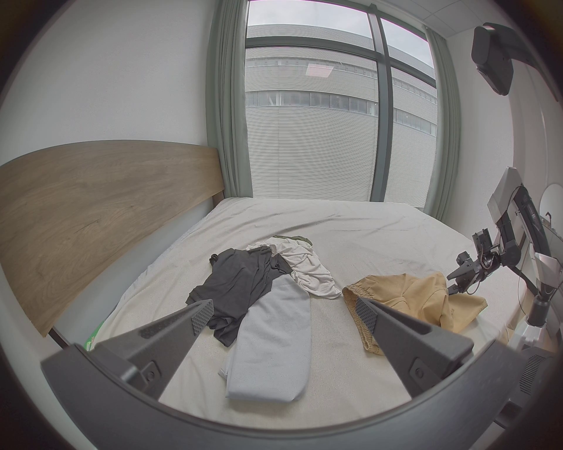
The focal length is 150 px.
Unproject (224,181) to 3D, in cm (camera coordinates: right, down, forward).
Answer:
(-53.2, -41.2, 134.4)

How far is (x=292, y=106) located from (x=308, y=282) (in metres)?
1.52

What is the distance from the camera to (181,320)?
0.06 meters

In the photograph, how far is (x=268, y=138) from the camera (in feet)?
4.36

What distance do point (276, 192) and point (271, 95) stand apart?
96.5 centimetres

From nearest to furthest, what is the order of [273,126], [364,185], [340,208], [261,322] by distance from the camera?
1. [261,322]
2. [340,208]
3. [273,126]
4. [364,185]

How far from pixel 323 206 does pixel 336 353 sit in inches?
41.19

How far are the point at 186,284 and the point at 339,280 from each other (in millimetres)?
488

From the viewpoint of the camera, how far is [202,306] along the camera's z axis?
0.08 metres

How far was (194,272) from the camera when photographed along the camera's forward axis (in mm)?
464

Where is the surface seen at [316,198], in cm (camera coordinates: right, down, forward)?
(36.1, -28.5, 155.2)

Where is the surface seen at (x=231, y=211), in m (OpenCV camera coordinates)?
(-0.353, -0.100, 1.038)

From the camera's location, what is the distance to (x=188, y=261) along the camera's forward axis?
0.51 m

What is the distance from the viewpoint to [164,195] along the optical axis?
24.08 inches

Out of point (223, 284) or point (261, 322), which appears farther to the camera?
point (223, 284)

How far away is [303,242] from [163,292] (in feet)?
1.72

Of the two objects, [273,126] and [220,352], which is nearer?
[220,352]

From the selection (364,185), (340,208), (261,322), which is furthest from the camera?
(364,185)

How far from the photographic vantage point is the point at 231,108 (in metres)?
1.04

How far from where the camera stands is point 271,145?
1357 millimetres

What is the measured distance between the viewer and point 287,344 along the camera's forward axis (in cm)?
26.6

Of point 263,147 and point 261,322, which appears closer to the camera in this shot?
point 261,322

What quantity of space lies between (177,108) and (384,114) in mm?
1798
